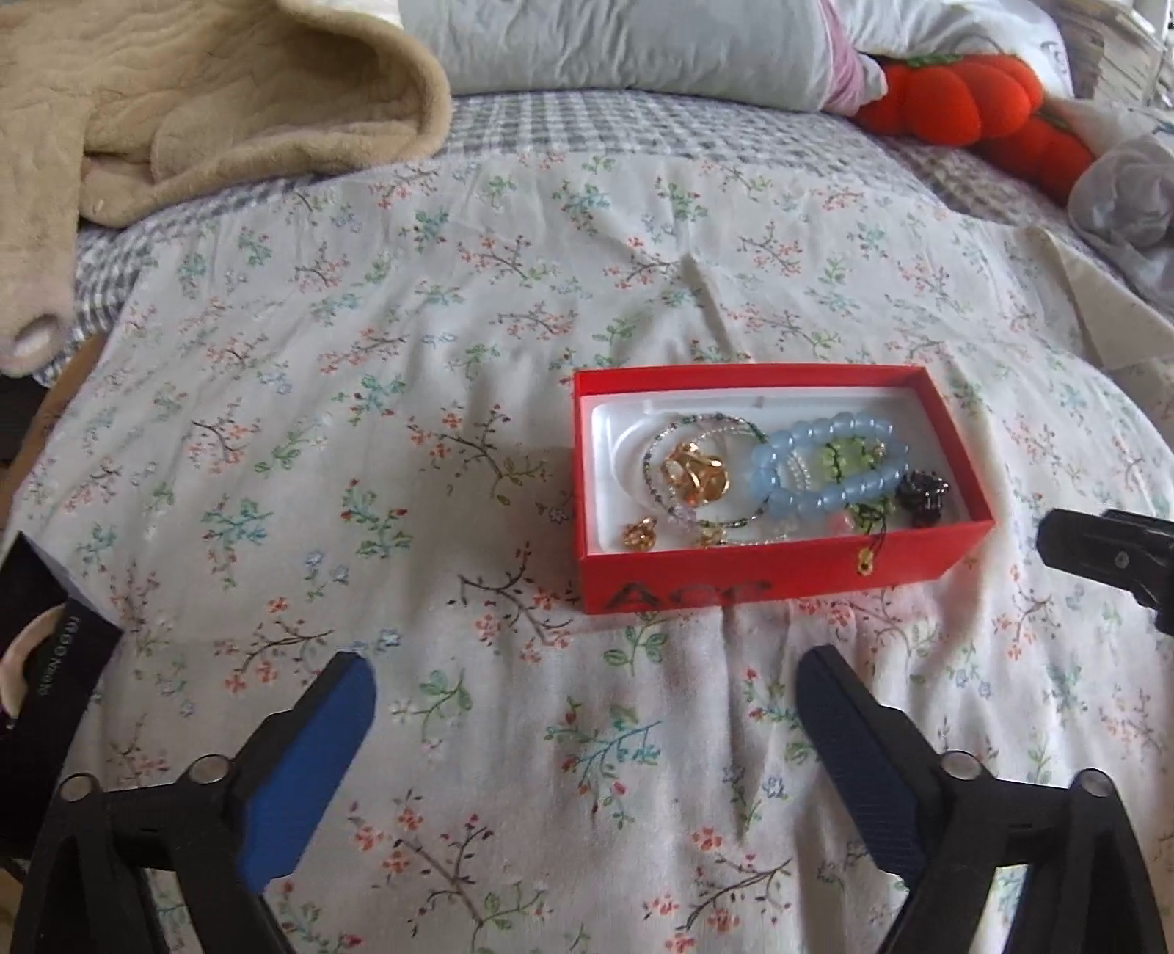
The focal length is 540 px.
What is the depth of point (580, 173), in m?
0.396
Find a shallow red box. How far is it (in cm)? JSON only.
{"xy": [778, 569], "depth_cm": 20.0}
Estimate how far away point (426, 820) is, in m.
0.178
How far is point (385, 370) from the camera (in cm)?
30.9
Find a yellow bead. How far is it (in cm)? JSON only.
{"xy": [866, 561], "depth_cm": 18.5}
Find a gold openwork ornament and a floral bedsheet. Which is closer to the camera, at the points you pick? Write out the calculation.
Gold openwork ornament: at (697, 477), depth ~ 22.1 cm
Floral bedsheet: at (411, 453), depth ~ 27.4 cm
Depths: 22.1 < 27.4
Closer to the camera: gold openwork ornament
